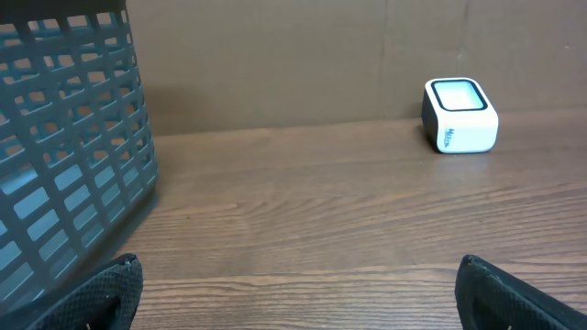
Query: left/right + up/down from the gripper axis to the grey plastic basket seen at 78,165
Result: left 0.193 m; down 0.042 m
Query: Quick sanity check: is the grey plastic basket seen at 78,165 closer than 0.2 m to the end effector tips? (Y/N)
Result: N
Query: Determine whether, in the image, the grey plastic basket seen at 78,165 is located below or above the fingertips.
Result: above
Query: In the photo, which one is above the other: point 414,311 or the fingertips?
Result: the fingertips
